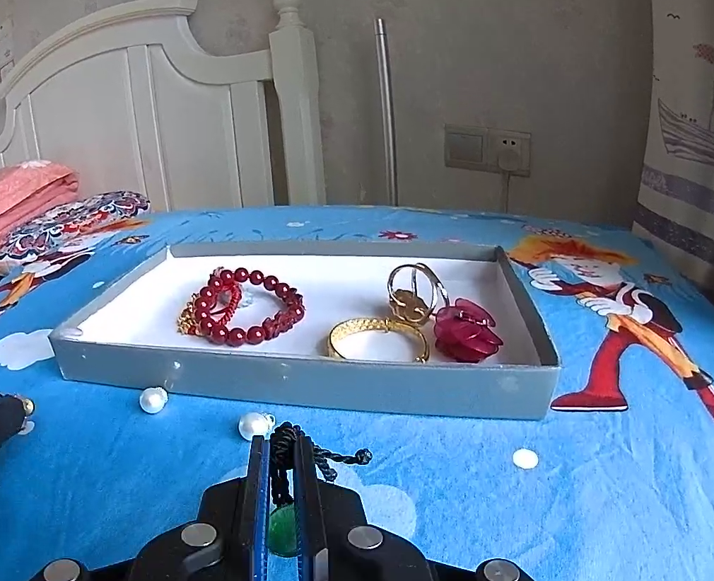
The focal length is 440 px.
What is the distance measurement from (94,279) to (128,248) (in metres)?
0.094

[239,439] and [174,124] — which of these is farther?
[174,124]

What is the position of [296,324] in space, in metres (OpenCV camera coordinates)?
(-0.040, 0.023, 0.289)

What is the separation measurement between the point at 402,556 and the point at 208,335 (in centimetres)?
23.9

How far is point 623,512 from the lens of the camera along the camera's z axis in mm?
146

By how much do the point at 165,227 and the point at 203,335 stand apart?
0.317 meters

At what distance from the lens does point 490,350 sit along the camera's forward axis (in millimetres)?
231

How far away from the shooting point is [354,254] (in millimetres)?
357

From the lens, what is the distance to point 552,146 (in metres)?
0.770

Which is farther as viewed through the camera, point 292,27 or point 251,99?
point 251,99

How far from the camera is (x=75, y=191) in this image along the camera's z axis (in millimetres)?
1156

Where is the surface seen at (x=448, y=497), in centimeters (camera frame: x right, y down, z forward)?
(4.0, 8.3, 16.2)

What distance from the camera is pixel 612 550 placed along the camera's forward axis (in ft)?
0.424

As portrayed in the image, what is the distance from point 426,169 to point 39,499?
861 mm

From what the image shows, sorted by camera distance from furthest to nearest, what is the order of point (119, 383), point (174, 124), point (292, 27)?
point (174, 124) → point (292, 27) → point (119, 383)

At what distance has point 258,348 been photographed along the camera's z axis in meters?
0.263

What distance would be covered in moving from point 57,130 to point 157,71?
19.91 inches

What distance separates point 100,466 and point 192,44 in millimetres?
1016

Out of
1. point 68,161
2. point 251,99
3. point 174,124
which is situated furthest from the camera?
point 68,161

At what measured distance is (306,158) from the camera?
2.903ft

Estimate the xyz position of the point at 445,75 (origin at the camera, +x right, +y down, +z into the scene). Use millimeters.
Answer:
(189, -430, 789)

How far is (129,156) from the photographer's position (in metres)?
1.059

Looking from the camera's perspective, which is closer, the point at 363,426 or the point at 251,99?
the point at 363,426
